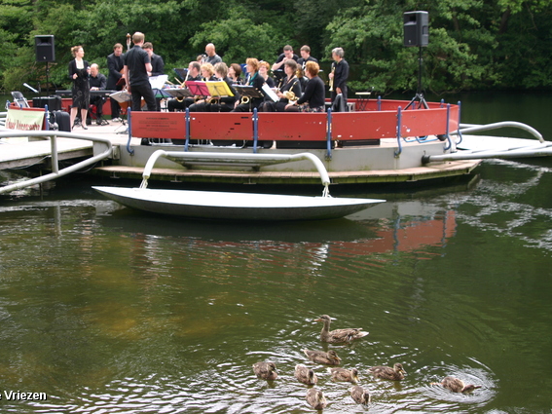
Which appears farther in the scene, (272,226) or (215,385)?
(272,226)

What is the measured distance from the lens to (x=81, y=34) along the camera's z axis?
133ft

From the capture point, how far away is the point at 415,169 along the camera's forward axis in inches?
501

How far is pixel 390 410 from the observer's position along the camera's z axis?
5084 millimetres

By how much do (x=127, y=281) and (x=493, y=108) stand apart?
2536cm

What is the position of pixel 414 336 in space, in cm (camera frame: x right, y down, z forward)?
(117, 109, 633)

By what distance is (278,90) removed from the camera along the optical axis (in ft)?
45.4

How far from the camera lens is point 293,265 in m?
8.39

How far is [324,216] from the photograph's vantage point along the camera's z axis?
10145 mm

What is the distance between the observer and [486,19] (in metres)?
40.2

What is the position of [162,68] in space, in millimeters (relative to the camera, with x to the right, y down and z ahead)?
(-2524, -3063, 16539)

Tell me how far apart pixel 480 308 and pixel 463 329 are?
0.61 meters

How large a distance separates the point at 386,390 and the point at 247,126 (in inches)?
302

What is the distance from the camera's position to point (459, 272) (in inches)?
321

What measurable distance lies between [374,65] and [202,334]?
109 ft

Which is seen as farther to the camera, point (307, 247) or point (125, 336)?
point (307, 247)

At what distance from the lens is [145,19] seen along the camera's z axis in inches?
1528

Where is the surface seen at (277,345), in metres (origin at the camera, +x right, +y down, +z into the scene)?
(0.02, 1.13, 6.13)

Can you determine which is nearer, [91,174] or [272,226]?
[272,226]

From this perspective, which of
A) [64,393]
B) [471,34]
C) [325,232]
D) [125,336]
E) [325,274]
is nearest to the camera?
[64,393]

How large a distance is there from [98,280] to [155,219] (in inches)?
115

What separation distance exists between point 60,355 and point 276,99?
785cm

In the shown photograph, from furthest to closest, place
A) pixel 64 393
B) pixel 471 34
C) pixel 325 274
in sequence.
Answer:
pixel 471 34 → pixel 325 274 → pixel 64 393
